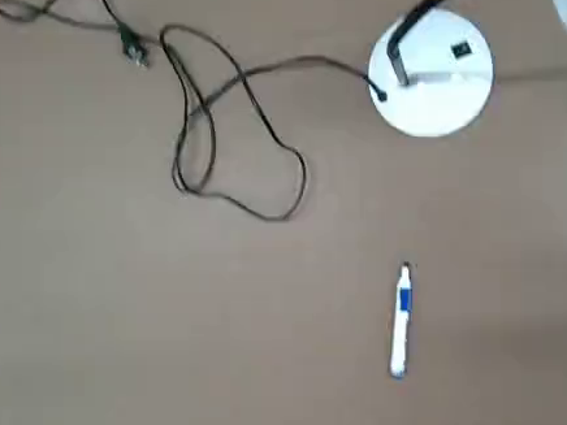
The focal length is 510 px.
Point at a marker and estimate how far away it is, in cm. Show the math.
Location: (405, 283)
Endpoints: (396, 378), (406, 263)
Size in pixels = √((406 - 396)² + (378 - 263)²) = 115 px
Actual size ≈ 13.6 cm
Depth = focal length · actual size / size in pixels = 510 · 13.6 / 115 = 60.3 cm
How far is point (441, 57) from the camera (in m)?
0.565
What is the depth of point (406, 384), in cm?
60.7
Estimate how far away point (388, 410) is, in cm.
61.1
